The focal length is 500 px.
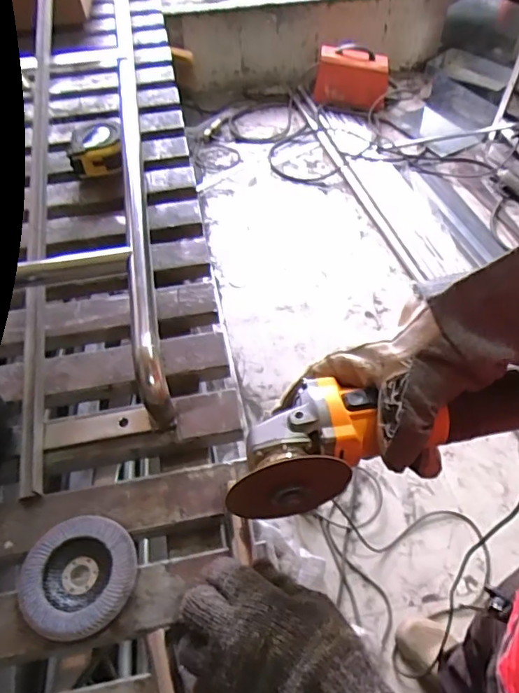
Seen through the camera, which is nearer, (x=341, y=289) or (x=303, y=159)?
(x=341, y=289)

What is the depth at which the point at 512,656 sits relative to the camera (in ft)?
1.398

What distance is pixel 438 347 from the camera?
0.362 meters

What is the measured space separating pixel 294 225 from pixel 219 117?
0.695 metres

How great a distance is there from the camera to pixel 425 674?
1.025m

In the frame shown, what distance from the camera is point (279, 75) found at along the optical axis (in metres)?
2.317

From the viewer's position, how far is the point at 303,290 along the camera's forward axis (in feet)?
5.426

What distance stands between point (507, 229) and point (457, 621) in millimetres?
1336

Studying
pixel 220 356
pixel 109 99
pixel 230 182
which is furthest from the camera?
pixel 230 182

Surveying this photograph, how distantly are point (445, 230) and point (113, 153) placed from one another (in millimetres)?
1409

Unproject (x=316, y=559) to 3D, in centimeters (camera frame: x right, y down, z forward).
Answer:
(12.7, 47.5, 111.6)

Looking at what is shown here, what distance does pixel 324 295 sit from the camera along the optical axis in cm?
164.1

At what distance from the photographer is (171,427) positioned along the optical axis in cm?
47.7

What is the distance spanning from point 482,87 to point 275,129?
0.893 m

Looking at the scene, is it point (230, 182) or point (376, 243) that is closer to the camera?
point (376, 243)

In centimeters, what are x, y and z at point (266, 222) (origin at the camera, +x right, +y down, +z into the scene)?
(2.7, -45.7, 185.3)

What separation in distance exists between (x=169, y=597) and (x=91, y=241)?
424 mm

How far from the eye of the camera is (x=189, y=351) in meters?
0.534

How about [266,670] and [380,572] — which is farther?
[380,572]

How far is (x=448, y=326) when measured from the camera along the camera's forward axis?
363 mm

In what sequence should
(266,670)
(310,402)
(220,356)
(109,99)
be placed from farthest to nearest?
(109,99) > (220,356) > (310,402) > (266,670)

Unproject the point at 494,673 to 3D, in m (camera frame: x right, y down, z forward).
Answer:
(0.207, 0.286, 0.439)

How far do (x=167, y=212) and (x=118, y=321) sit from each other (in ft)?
0.618
